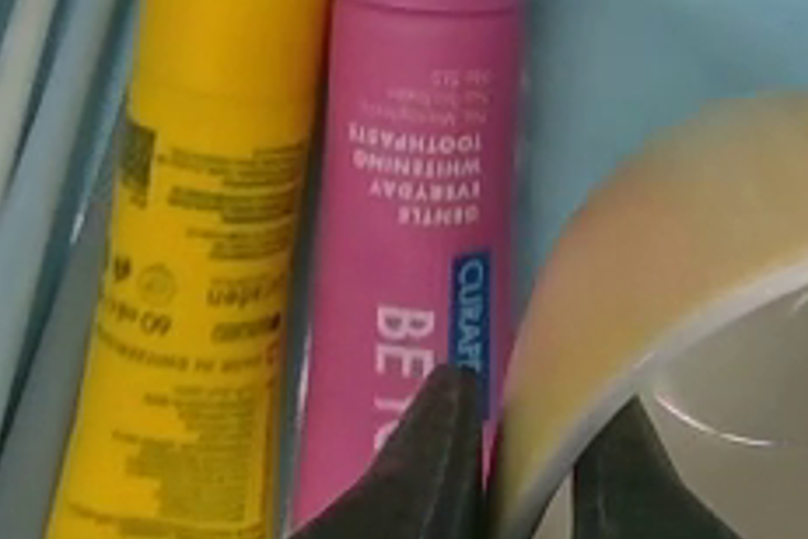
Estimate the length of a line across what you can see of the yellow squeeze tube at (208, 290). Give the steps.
Physical size ≈ 2.9 cm
Opposite edges: (107, 272), (286, 305)
Apparent size = sqrt((286 - 107)^2 + (305 - 272)^2) = 182 px
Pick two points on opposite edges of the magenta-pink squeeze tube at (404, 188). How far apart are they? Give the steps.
Physical size ≈ 2.9 cm
Opposite edges: (325, 182), (509, 197)
Apparent size = sqrt((509 - 325)^2 + (197 - 182)^2) = 185 px
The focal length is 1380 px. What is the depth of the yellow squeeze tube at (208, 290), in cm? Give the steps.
Distance from the camera = focal length * physical size / apparent size = 1380 * 2.9 / 182 = 22.0 cm
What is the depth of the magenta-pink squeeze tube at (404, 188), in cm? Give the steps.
Distance from the camera = focal length * physical size / apparent size = 1380 * 2.9 / 185 = 21.6 cm
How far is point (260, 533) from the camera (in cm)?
24.5
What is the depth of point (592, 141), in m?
0.242
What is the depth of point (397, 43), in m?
0.206
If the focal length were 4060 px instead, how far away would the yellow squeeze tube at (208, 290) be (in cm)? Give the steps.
Distance from the camera = focal length * physical size / apparent size = 4060 * 2.9 / 182 = 64.7 cm
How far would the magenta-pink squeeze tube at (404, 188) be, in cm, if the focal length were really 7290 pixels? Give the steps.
Distance from the camera = focal length * physical size / apparent size = 7290 * 2.9 / 185 = 114.3 cm
